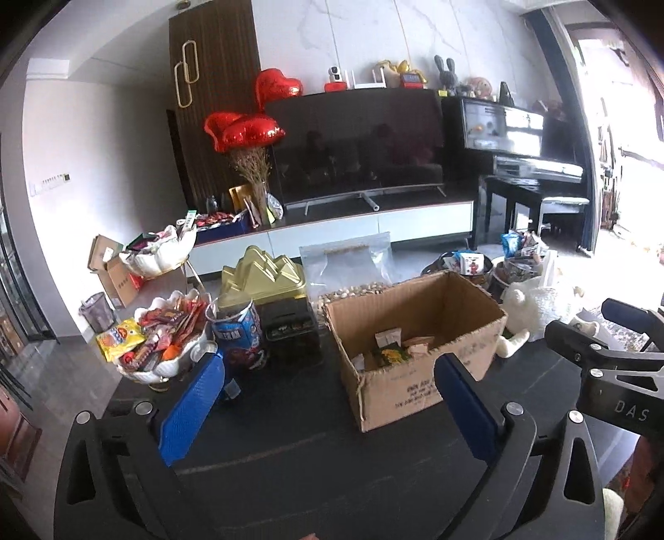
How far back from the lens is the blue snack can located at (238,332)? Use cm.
42.6 centimetres.
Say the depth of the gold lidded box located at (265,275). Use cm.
53.5 centimetres.
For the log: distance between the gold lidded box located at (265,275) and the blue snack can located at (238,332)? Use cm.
15.3 centimetres.
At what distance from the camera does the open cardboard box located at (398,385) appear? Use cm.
28.5 centimetres.
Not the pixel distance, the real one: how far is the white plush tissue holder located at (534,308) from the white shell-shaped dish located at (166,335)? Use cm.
73.5 centimetres.
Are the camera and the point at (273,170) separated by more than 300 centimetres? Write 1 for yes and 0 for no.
0
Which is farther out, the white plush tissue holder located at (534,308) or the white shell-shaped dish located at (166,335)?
The white shell-shaped dish.
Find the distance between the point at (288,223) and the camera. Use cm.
147.1 centimetres.
